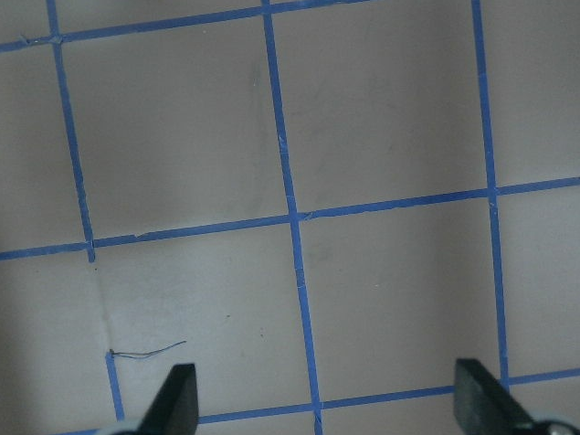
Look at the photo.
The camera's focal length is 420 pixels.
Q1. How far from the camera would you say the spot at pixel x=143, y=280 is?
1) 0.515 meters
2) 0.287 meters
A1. 1)

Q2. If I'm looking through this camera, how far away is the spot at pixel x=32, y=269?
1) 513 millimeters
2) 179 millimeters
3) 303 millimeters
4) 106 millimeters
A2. 1)

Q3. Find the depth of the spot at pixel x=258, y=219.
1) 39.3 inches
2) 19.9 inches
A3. 2)

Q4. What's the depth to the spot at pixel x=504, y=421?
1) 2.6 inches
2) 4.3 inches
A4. 2)

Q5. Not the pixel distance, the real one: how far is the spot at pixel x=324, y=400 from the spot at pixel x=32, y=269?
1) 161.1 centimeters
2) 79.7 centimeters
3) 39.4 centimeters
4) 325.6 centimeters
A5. 3)

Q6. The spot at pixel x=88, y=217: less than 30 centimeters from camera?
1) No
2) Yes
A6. 1)

